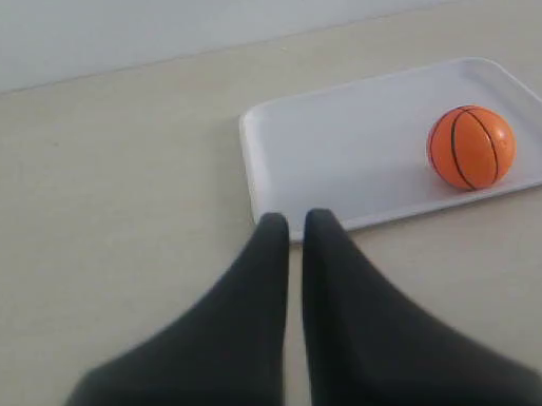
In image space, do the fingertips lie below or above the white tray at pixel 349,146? Below.
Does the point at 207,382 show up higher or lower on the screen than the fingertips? Lower.
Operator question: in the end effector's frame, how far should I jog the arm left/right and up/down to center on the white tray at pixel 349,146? 4.6 centimetres right / 10.0 centimetres down.
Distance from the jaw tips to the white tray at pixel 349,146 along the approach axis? 32.6 centimetres.
